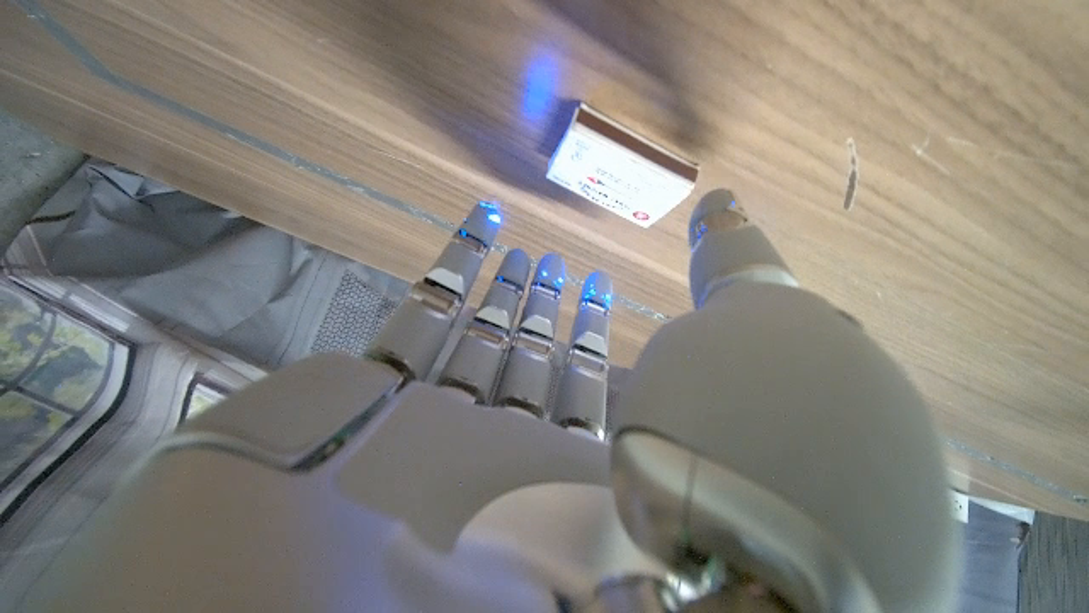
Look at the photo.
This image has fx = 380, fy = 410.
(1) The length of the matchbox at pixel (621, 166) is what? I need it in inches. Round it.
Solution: 2 in
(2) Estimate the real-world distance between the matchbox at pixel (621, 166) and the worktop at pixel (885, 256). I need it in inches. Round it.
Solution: 5 in
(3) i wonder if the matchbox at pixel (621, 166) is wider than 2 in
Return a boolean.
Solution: false
